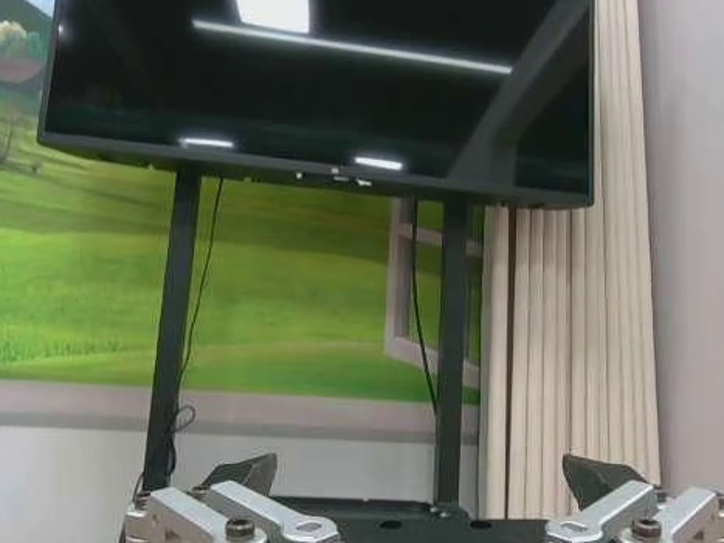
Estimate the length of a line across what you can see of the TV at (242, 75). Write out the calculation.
Physical size ~ 94.7 cm
Endpoints: (47, 74), (591, 79)
Size in pixels = sqrt((591 - 47)**2 + (79 - 74)**2) = 544 px
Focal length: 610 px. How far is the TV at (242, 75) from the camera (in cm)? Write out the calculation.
Depth = focal length * physical size / size in pixels = 610 * 94.7 / 544 = 106.2 cm
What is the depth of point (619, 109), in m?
1.297
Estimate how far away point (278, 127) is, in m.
1.022
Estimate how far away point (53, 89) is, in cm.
95.8
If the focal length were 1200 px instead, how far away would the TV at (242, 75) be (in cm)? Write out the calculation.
Depth = focal length * physical size / size in pixels = 1200 * 94.7 / 544 = 208.9 cm
